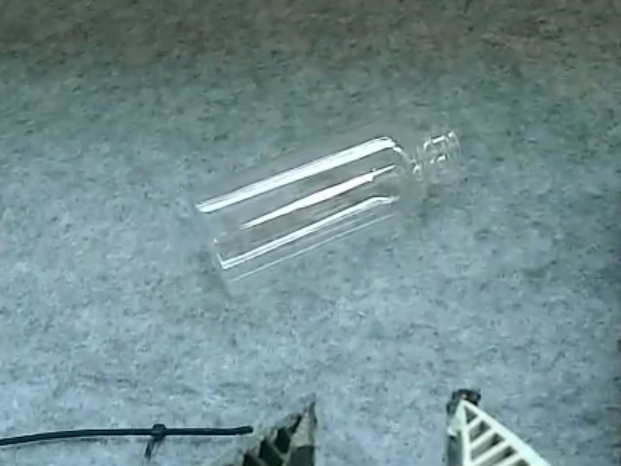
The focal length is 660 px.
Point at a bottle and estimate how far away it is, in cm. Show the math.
Location: (287, 206)
Endpoints: (209, 243), (455, 133)
Apparent span = sqrt((455 - 209)^2 + (243 - 133)^2) = 269 px
Real span ≈ 12.4 cm
Distance = focal length * real span / apparent span = 660 * 12.4 / 269 = 30.4 cm
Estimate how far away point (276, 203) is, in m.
0.293
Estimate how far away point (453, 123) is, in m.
0.310
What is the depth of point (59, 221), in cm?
30.0
